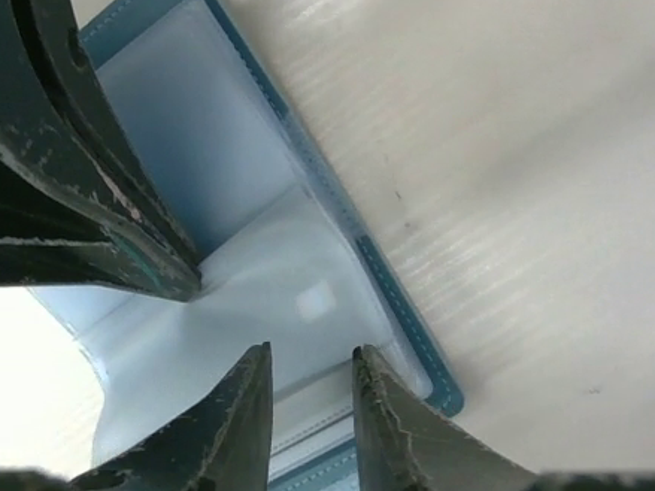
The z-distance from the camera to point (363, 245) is 7.5 inches.
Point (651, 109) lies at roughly 6.7 inches from the camera.
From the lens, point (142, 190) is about 6.5 inches away.
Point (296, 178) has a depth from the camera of 7.4 inches.
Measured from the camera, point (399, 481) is 2.8 inches away.
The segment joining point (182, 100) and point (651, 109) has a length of 5.1 inches.
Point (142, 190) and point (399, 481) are 4.6 inches apart.
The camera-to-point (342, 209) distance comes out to 7.5 inches.
